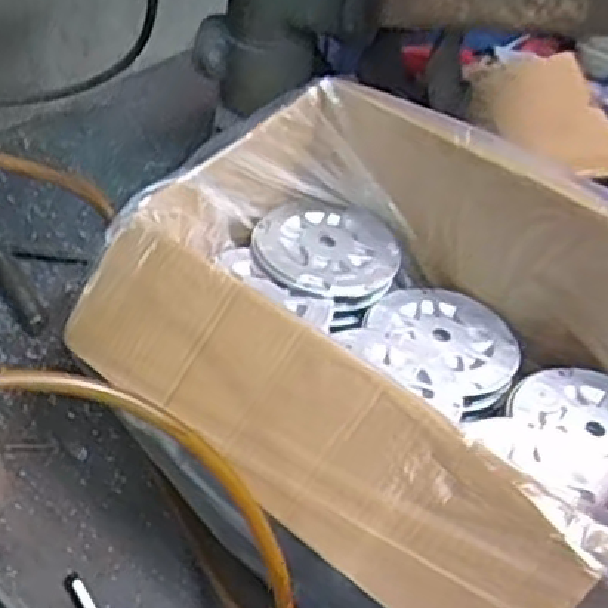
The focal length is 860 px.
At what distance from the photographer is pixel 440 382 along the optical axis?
2.519 feet

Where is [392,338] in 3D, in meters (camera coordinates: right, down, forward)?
(0.075, 0.033, 0.797)

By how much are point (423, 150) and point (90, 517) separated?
439 millimetres

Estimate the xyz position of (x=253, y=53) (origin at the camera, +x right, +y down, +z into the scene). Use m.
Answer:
(-0.058, -0.253, 0.948)

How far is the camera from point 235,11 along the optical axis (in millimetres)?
918

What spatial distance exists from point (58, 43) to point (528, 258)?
2.774ft

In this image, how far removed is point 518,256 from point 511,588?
0.340 m

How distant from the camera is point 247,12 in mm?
916

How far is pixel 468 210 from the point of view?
0.824 meters

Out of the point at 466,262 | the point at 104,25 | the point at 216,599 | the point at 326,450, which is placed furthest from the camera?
the point at 104,25

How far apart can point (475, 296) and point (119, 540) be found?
40.0cm

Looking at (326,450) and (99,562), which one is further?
(99,562)

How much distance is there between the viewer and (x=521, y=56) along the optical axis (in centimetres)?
117.2

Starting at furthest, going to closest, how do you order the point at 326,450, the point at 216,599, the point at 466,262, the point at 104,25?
the point at 104,25 → the point at 466,262 → the point at 216,599 → the point at 326,450

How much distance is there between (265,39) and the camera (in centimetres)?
93.1

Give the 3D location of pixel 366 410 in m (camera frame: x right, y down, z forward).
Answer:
(0.041, 0.075, 0.608)

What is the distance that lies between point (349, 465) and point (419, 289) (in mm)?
286

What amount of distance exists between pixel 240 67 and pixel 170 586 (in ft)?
1.839

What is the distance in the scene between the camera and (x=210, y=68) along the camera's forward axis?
987mm

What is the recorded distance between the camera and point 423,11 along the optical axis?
81.7cm

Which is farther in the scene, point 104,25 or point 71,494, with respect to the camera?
point 104,25

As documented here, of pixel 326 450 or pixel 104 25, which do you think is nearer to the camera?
pixel 326 450

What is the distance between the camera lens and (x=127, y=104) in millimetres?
1193
